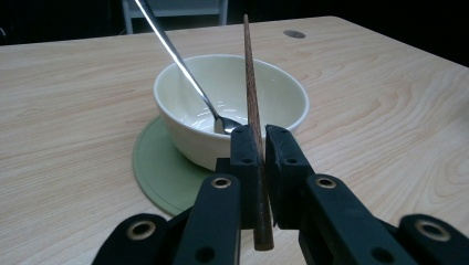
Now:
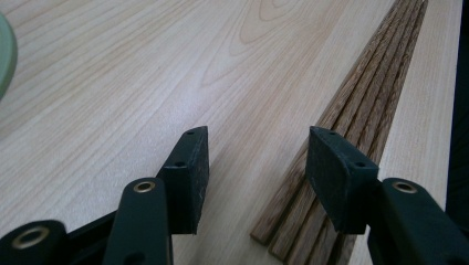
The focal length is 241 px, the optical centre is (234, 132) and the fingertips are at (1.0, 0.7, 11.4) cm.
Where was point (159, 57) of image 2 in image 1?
[381, 188]
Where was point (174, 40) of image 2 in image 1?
[388, 179]
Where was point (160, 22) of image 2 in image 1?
[378, 164]
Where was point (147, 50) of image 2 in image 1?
[373, 180]
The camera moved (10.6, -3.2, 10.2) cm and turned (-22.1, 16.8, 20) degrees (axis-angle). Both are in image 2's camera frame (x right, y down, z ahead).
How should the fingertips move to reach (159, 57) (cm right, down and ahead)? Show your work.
In image 1: (381, 188)
Lens distortion: small
With the camera's turn undone = (381, 188) rotated by (22.1, -16.8, -20) degrees = (293, 57)
Shift in x = 293 − 159 = 134 px
Pixels from centre = 293 − 234 = 59 px
Depth = (focal length × move right − pixels from centre × move ahead) ÷ shift = (241 × 10.6 − 59 × 10.2) ÷ 134 = (2554.6 − 601.8) ÷ 134 = 1952.8 ÷ 134 = 14.6 cm
Right of the camera = (x − centre x) × depth ÷ focal length = (159 − 234) × 14.6 ÷ 241 = -4.5 cm
Down from the camera = (y − centre y) × depth ÷ focal length = (57 − 132) × 14.6 ÷ 241 = -4.5 cm
Offset = (right, down, depth) − fingertips = (-4.5, -4.5, 14.6) − (1.0, 0.7, 11.4) = (-5.5, -5.2, 3.2) cm
Between the fingers? no
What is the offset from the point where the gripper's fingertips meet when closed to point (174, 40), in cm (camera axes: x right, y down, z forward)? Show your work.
In image 1: (388, 179)
Lens distortion: small
With the camera's turn undone = (388, 179) rotated by (22.1, -16.8, -20) degrees = (297, 47)
Shift in x = 297 − 174 = 123 px
Pixels from centre = 297 − 234 = 63 px
Depth = (focal length × move right − pixels from centre × move ahead) ÷ shift = (241 × 10.6 − 63 × 10.2) ÷ 123 = (2554.6 − 642.6) ÷ 123 = 1912 ÷ 123 = 15.5 cm
Right of the camera = (x − centre x) × depth ÷ focal length = (174 − 234) × 15.5 ÷ 241 = -3.9 cm
Down from the camera = (y − centre y) × depth ÷ focal length = (40 − 132) × 15.5 ÷ 241 = -5.9 cm
Offset = (right, down, depth) − fingertips = (-3.9, -5.9, 15.5) − (1.0, 0.7, 11.4) = (-4.9, -6.6, 4.1) cm
Between the fingers? no
